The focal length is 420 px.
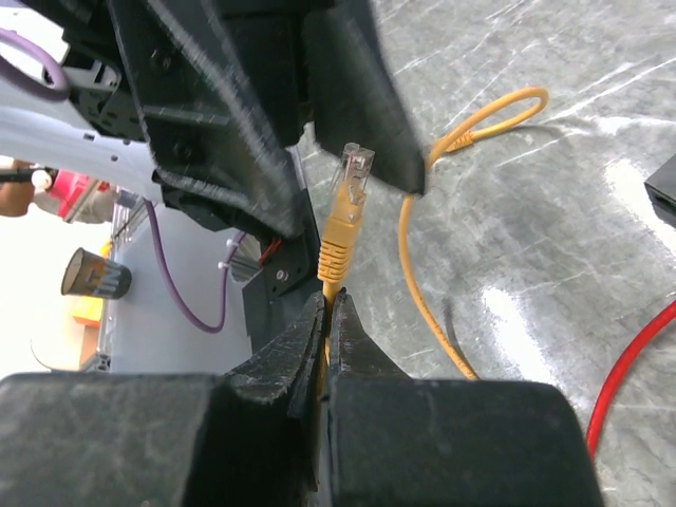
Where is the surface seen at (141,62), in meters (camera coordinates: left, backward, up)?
(0.067, -0.134, 0.062)

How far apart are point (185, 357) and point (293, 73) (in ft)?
1.564

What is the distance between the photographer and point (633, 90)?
273 millimetres

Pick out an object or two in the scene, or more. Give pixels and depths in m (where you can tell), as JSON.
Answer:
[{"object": "plug", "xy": [356, 172], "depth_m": 0.121}, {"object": "yellow cable", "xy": [336, 255]}]

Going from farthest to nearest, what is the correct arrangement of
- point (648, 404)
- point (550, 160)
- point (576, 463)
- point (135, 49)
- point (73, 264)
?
point (73, 264)
point (550, 160)
point (648, 404)
point (135, 49)
point (576, 463)

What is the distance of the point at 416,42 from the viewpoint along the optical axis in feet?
1.449

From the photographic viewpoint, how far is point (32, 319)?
1207 millimetres

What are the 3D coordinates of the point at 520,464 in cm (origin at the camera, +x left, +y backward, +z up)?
(-1.3, -3.0, -1.6)

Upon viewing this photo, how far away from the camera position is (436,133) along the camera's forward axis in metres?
0.380

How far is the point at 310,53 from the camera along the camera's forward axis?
15.2 centimetres

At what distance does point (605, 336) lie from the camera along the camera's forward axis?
239 mm

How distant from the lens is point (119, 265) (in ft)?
2.546

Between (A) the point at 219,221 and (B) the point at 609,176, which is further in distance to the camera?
(A) the point at 219,221

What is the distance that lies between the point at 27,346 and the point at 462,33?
1369 mm

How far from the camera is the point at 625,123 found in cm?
27.0

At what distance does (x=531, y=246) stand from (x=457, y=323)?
0.075 m

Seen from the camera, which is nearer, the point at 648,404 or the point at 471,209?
the point at 648,404

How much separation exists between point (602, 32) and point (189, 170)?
31.8 centimetres
